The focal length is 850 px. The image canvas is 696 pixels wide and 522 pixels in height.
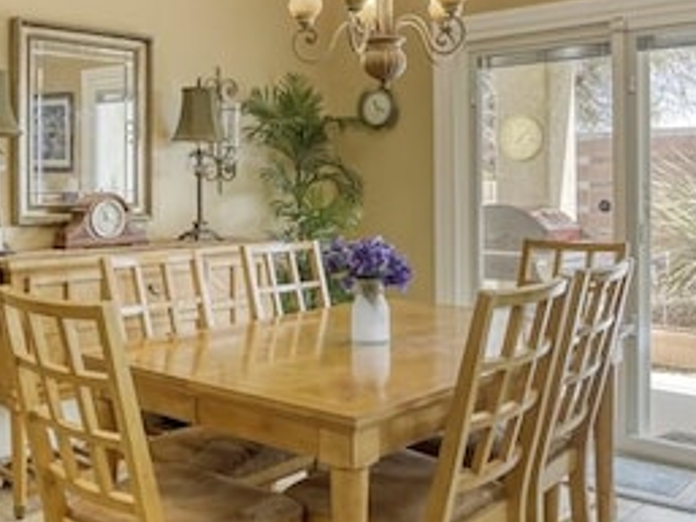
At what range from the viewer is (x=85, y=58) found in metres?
3.77

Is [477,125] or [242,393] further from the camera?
[477,125]

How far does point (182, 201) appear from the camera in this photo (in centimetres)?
431

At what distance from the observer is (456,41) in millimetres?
2757

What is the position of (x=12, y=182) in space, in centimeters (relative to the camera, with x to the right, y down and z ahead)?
(-146, -34, 355)

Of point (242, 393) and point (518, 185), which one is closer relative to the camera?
point (242, 393)

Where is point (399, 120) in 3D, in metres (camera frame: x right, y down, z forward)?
(0.28, -0.81, 4.80)

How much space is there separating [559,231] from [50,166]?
246 cm

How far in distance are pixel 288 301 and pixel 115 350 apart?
1999 mm

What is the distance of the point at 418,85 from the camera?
15.4 ft

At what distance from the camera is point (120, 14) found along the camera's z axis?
3.91 metres

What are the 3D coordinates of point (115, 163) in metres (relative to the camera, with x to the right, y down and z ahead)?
(-1.12, -0.47, 3.93)

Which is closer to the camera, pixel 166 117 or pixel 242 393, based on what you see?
pixel 242 393

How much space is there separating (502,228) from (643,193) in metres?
0.76

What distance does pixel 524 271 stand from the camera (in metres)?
3.43

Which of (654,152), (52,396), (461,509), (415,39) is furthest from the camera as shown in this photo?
(415,39)

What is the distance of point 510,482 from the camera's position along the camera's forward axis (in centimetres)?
234

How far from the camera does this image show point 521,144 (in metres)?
4.42

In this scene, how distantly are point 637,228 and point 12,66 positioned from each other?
291 centimetres

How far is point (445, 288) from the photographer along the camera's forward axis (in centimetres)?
466

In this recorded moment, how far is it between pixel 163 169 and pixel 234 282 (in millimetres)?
1112

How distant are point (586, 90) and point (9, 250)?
2777 mm

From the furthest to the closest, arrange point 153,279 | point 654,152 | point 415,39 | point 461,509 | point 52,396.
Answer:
point 415,39 > point 654,152 > point 153,279 > point 461,509 > point 52,396
